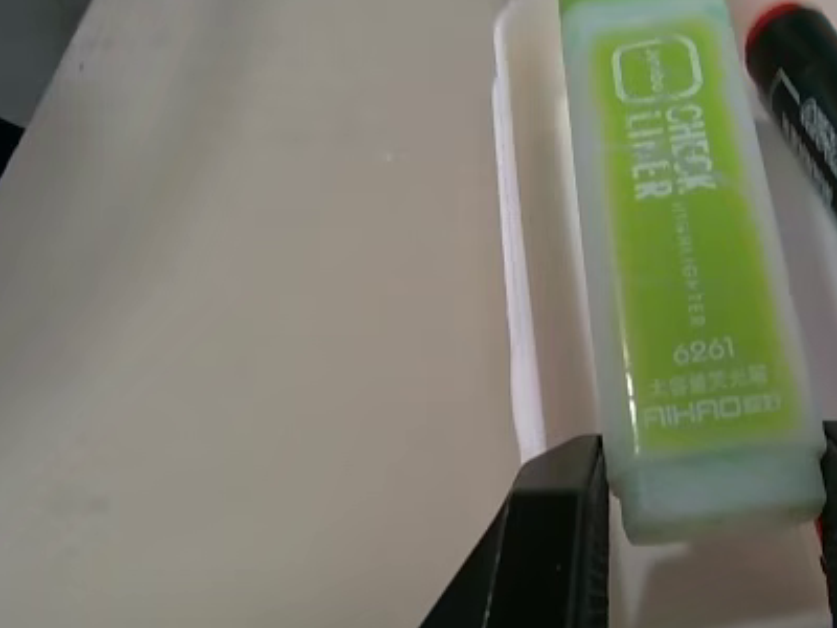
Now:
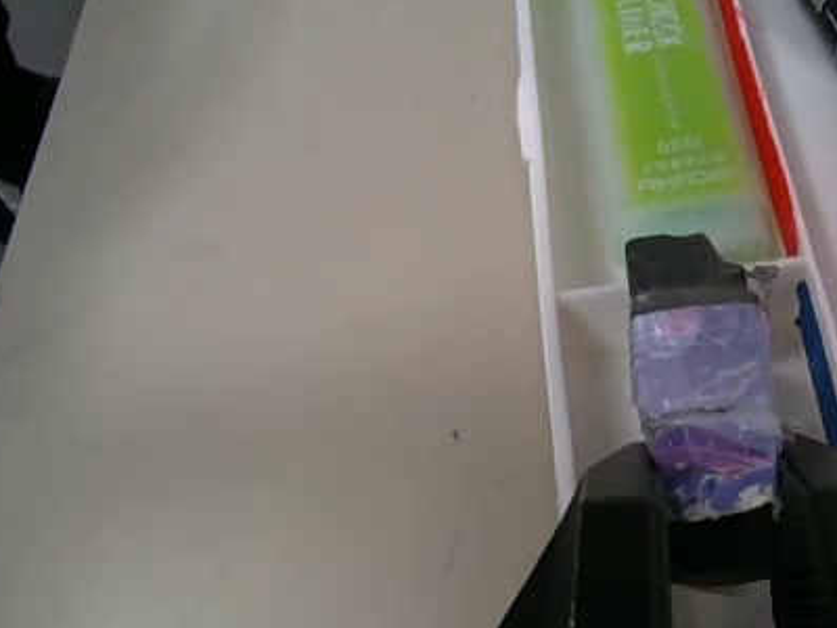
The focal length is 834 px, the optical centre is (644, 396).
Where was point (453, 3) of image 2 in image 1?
[379, 92]
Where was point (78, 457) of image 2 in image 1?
out of view
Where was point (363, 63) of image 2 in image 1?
[270, 147]
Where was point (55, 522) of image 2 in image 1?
out of view
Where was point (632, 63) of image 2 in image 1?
moved
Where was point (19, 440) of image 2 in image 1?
out of view
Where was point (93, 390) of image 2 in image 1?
out of view
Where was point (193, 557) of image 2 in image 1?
out of view
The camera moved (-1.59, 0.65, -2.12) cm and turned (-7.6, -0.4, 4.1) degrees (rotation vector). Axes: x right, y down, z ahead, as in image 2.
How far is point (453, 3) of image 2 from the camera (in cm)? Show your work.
In image 1: (379, 92)
Lens distortion: small
With the camera's turn undone = (379, 92) rotated by (7.6, 0.4, -4.1) degrees = (344, -18)
Shift in x = 344 - 453 = -109 px
Pixels from centre = 344 - 644 = -300 px
Depth = (focal length × move right - pixels from centre × move ahead) / shift = (834 × (-1.59) - (-300) × (-2.12)) / (-109) = (-1326.06 - 636) / (-109) = -1962.06 / (-109) = 18.0 cm
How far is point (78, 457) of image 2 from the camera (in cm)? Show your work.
In image 1: out of view, so can't triangulate
Depth by eye ≈ 13.5 cm
